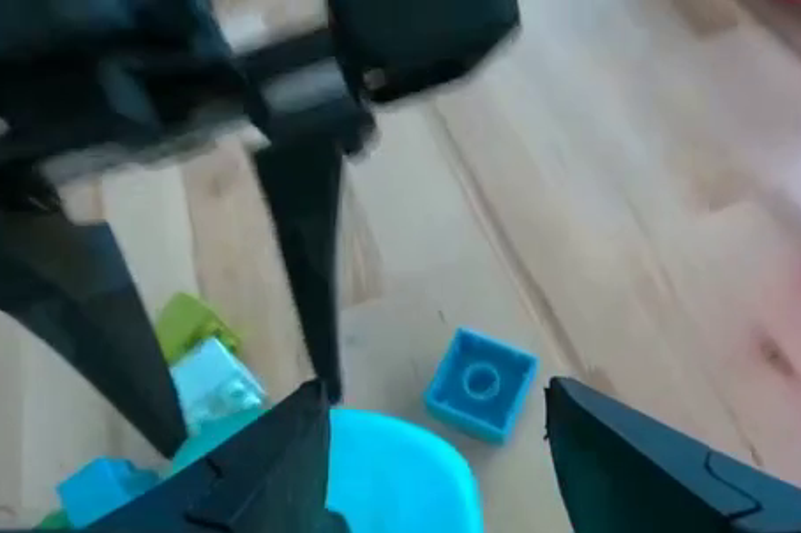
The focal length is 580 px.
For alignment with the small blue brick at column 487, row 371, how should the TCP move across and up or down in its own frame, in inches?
0.9 in right, 1.5 in down
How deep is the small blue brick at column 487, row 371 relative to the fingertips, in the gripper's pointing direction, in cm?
9.5 cm
